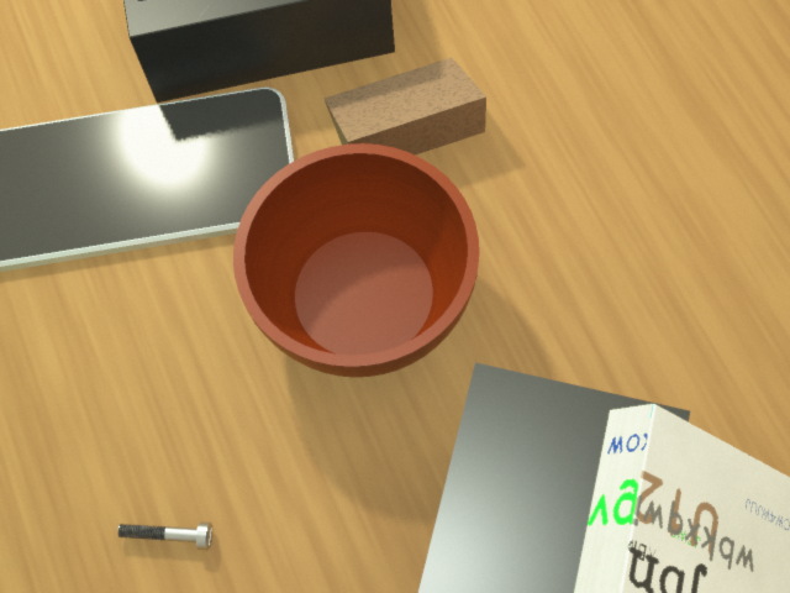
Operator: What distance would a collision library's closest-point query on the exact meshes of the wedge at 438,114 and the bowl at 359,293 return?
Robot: 0.7 inches
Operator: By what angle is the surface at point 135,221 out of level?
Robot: 0 degrees
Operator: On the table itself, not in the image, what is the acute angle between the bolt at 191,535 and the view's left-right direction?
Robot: 4 degrees
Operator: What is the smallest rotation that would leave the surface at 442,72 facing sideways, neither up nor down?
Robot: 56 degrees
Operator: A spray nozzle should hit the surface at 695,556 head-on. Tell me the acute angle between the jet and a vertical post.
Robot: 38 degrees
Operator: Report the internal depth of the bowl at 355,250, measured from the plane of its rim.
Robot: 1.7 inches
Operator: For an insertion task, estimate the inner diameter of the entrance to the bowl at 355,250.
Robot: 3.6 inches
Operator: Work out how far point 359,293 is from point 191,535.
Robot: 5.0 inches
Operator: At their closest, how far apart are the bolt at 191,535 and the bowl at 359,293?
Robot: 3.0 inches
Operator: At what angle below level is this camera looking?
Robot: 66 degrees
